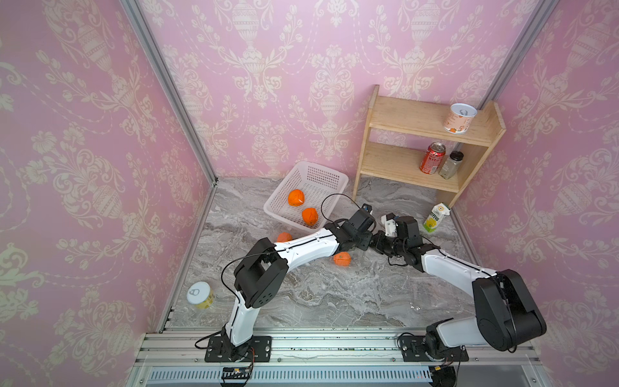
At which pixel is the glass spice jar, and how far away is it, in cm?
(449, 168), 89.0 cm
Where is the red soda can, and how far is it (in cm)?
(430, 162), 89.8 cm
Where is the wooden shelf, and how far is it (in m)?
(397, 163), 0.994 m
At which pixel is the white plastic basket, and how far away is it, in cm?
(321, 185), 118.6 cm
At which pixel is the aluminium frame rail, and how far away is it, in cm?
(302, 356), 74.5 cm
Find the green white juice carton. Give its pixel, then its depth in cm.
(431, 224), 98.9 cm
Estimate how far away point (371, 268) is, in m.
0.927
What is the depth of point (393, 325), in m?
0.800
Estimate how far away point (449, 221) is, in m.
1.068
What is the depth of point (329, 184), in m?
1.157
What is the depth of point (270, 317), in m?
0.818
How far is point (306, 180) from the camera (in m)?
1.206
